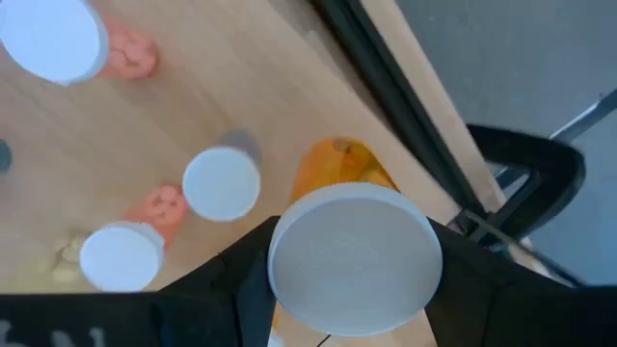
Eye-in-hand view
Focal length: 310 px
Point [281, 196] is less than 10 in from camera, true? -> yes
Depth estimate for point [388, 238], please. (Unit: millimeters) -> Roughly 76 mm from the viewpoint.
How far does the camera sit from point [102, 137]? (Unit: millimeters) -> Roughly 157 mm from the viewpoint.
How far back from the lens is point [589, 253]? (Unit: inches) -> Approximately 53.1 in.
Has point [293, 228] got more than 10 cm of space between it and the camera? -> no
